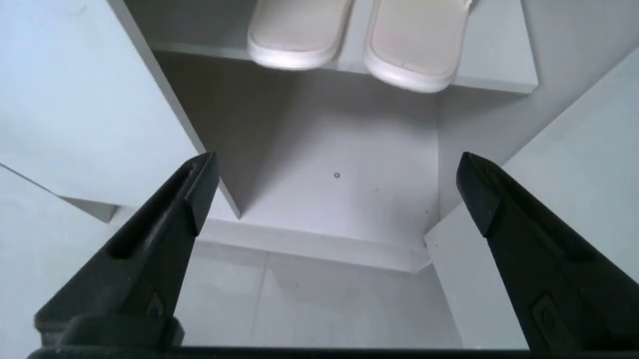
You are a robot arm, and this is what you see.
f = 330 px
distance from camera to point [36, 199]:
508 mm
